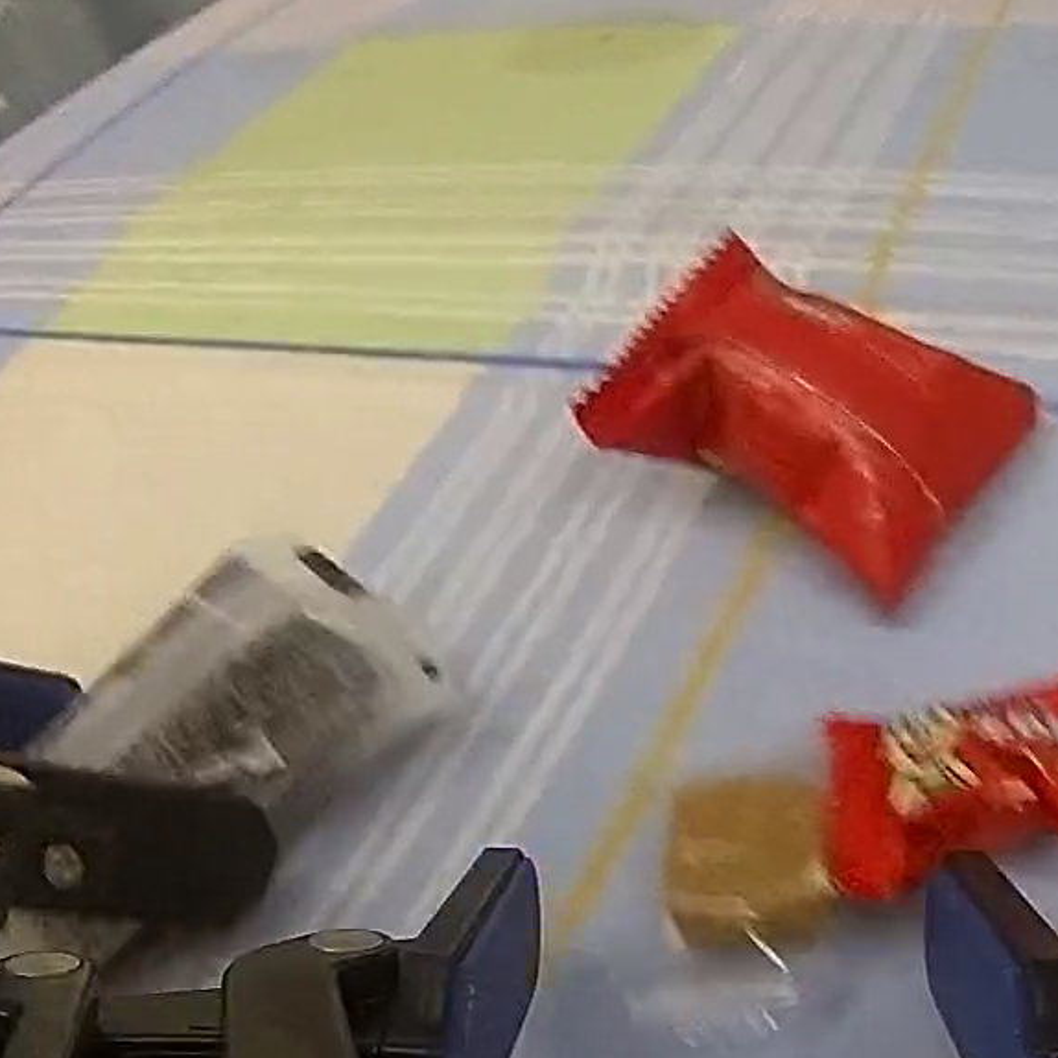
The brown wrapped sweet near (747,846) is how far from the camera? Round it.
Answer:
Its depth is about 7 in.
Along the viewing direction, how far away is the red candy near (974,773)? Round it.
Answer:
The red candy near (974,773) sits about 7 in away.
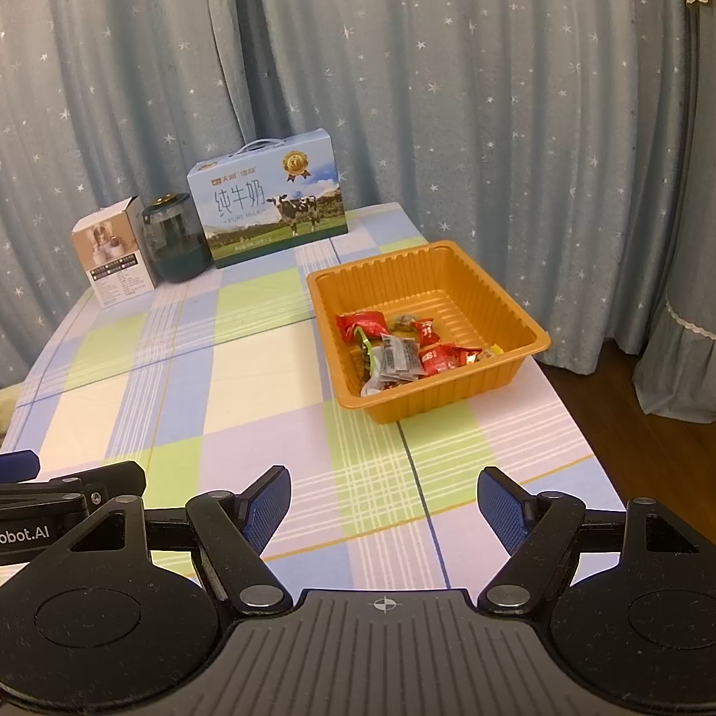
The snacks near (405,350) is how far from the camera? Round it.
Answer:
Its depth is about 19 in.
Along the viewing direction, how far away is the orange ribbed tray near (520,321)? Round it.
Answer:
The orange ribbed tray near (520,321) sits about 17 in away.
